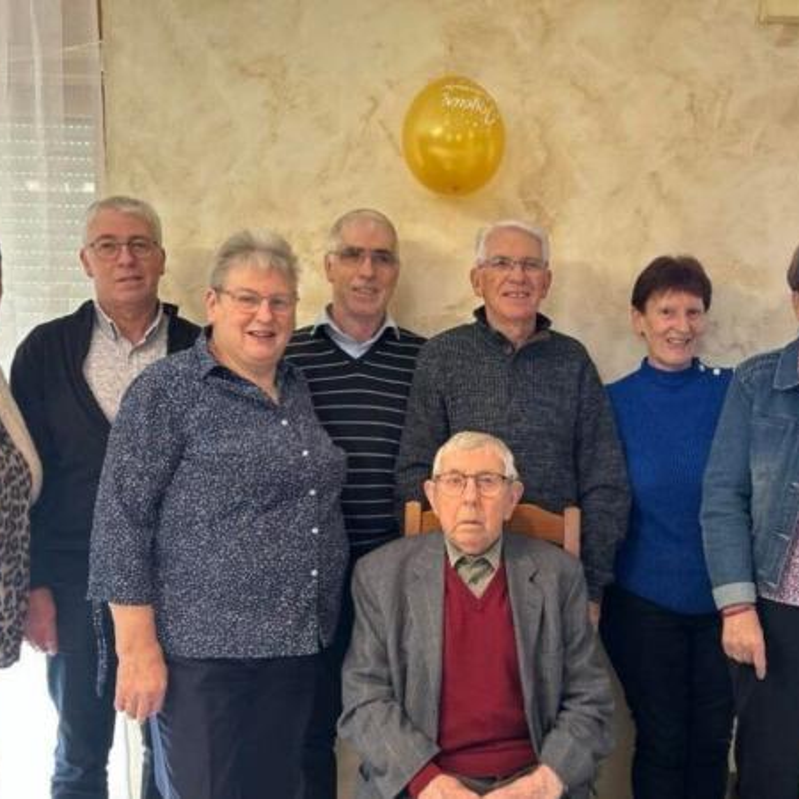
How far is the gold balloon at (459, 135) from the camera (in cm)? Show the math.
Edges: (452, 75), (452, 196)
Real span ≈ 33.1 cm
Span in pixels = 196 - 75 = 121 px
Focal length ≈ 850 px
Depth = focal length · real span / span in pixels = 850 · 33.1 / 121 = 232.5 cm
